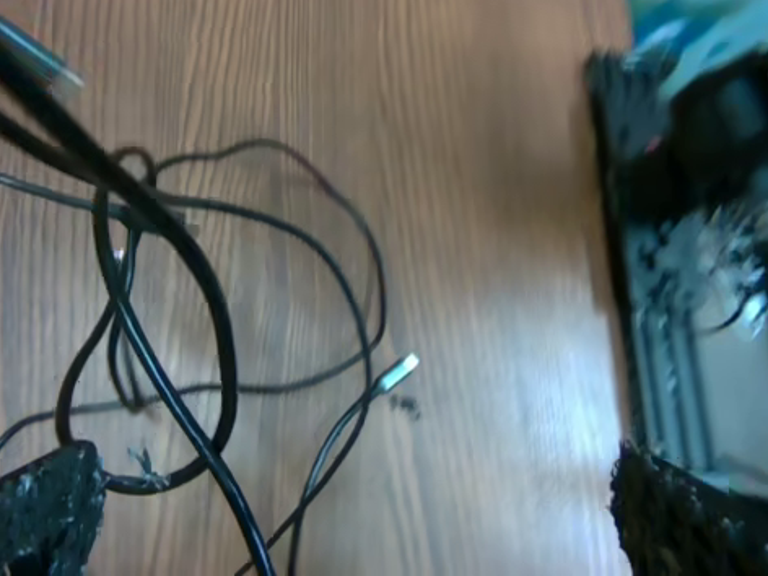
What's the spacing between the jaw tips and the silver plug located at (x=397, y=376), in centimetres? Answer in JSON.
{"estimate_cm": 31.5}
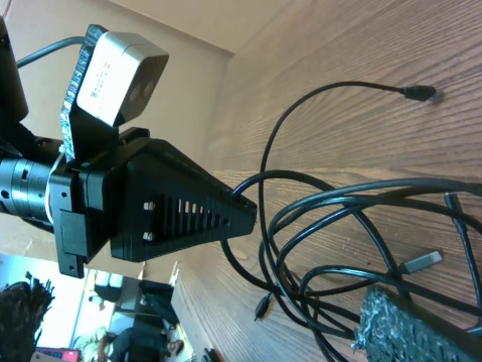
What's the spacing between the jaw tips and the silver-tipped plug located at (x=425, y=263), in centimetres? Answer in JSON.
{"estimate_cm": 27.0}
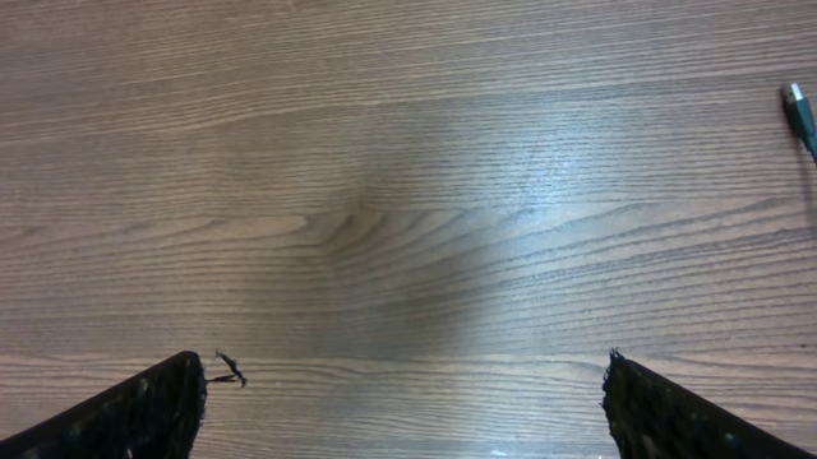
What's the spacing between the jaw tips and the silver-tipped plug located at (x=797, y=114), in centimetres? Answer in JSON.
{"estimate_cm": 37.3}
